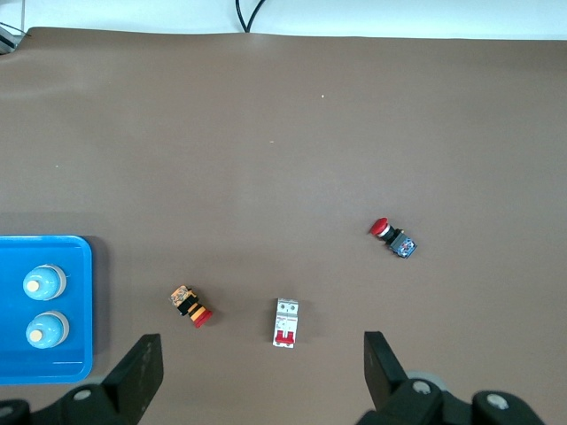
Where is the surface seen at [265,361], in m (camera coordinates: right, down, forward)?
(-0.038, 0.274, 0.632)

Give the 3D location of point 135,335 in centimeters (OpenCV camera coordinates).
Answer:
(-27.8, 22.5, 63.2)

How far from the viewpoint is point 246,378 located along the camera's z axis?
632 mm

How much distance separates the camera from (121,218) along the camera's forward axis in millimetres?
632

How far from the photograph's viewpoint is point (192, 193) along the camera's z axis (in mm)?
633

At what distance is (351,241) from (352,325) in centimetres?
15.6

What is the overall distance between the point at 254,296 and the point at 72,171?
0.411 meters

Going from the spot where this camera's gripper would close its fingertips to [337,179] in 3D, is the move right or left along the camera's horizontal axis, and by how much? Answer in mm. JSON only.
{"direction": "right", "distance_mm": 107}

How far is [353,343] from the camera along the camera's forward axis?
2.075ft

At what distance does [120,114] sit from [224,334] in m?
0.451

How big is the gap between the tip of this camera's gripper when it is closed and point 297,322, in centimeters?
49.1

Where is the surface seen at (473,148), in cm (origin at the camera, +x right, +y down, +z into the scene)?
(35.0, -12.2, 63.5)

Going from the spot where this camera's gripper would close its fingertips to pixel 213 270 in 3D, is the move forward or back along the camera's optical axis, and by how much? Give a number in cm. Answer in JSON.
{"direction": "forward", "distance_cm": 46.9}

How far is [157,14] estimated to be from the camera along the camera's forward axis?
2.106 ft

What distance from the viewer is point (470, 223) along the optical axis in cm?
63.4

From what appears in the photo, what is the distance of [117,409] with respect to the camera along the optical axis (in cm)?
10.6

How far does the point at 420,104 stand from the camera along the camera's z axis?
2.086 feet

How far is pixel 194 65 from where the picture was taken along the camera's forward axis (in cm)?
63.5

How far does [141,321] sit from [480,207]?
2.182ft

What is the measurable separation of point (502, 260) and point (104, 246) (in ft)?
2.428

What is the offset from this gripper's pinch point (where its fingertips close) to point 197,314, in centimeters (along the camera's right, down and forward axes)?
(-14.5, 11.8, 43.7)

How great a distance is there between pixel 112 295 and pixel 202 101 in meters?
0.397
